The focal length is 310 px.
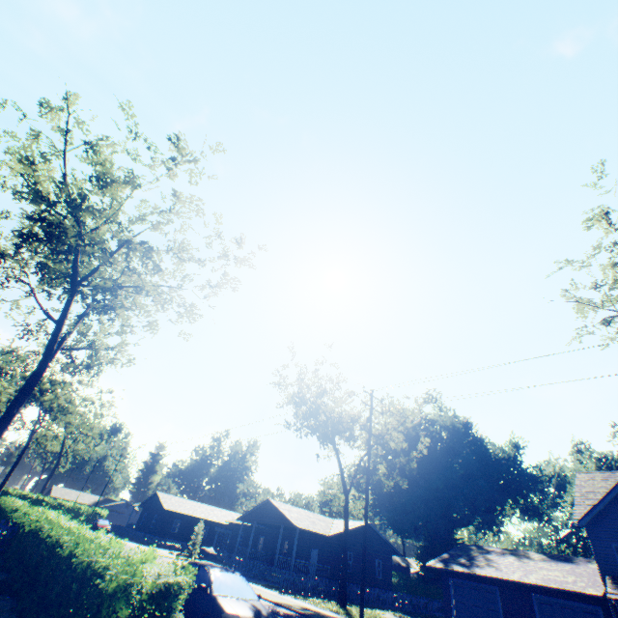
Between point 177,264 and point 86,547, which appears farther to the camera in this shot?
point 177,264

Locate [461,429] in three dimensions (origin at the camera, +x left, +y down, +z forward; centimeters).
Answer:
(-2539, 2007, 5159)

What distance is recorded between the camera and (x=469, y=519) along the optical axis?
4872 cm

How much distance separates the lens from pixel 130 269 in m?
17.9

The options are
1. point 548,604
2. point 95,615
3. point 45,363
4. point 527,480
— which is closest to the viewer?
point 95,615

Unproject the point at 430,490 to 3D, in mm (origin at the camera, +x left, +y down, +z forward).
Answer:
(-19462, 29077, 49625)

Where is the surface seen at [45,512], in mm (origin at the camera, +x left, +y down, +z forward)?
(12767, 9862, 14992)

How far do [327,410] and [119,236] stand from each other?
23.1m

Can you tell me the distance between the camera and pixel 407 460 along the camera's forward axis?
1133 inches

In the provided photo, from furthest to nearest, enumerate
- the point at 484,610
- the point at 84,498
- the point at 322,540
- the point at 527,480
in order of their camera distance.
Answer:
the point at 84,498
the point at 527,480
the point at 322,540
the point at 484,610

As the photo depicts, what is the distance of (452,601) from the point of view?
2255 cm

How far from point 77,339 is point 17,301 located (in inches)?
267

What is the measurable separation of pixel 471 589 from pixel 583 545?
223ft

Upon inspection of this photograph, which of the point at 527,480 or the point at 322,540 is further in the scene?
the point at 527,480

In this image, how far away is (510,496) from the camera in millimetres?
46969

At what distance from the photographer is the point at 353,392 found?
1091 inches

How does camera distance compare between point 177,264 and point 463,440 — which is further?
point 463,440

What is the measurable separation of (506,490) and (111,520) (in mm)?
85905

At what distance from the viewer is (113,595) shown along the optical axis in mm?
4520

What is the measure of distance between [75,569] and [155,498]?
5687 centimetres

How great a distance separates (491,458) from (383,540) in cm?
2295

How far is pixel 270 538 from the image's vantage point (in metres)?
38.5

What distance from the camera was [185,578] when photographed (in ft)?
16.2
